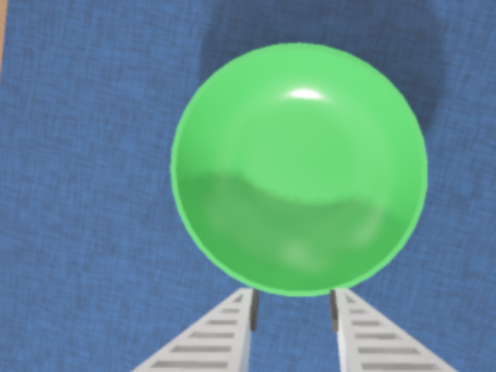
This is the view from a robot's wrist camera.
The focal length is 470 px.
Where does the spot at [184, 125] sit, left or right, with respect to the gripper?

Left.

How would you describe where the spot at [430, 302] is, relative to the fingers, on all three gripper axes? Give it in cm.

9.1 cm right, 10.0 cm down, 12.3 cm forward.

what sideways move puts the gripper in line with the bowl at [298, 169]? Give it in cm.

0.4 cm right.

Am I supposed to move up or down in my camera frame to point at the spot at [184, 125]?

Up.

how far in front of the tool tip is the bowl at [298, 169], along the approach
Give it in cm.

14.7 cm.

